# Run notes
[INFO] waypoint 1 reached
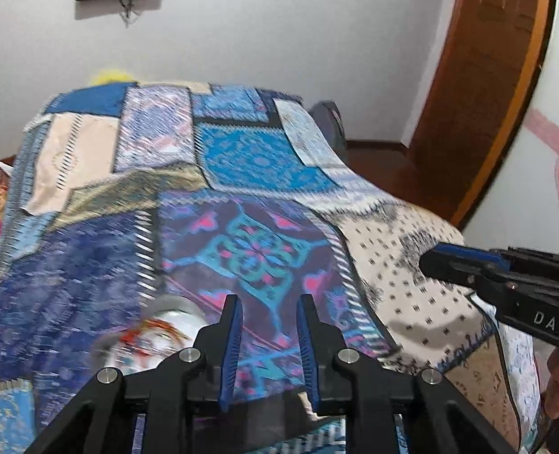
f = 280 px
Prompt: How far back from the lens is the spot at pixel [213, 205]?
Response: 30.9 centimetres.

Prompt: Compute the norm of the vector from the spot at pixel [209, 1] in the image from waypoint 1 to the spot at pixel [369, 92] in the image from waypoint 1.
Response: 119.4 centimetres.

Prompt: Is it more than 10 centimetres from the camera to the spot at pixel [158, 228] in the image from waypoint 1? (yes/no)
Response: Yes.

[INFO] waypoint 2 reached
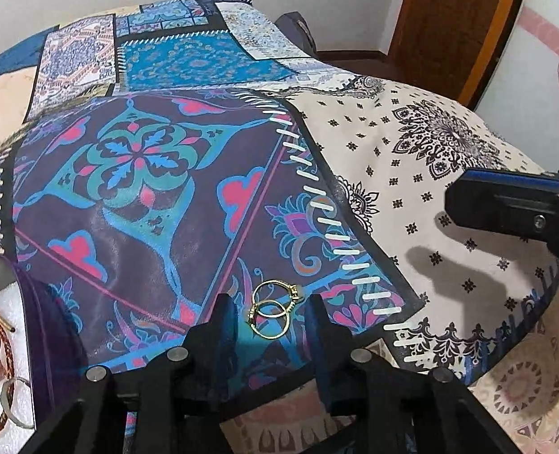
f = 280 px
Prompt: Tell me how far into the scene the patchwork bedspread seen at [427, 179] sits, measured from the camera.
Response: 15.3 centimetres.

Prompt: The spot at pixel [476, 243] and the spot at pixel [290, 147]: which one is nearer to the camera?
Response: The spot at pixel [476, 243].

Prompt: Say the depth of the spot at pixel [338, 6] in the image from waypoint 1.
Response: 115.2 centimetres.

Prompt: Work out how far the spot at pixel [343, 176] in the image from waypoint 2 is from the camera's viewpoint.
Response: 16.6 centimetres.

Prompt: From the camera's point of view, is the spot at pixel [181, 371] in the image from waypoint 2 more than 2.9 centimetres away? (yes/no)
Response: Yes.

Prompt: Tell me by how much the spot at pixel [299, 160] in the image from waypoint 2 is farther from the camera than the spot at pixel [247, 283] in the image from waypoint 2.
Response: 3.3 centimetres.

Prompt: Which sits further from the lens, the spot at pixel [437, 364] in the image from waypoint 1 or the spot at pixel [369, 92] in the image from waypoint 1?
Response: The spot at pixel [369, 92] in the image from waypoint 1.

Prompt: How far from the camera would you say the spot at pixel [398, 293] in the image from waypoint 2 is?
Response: 13.3 centimetres.

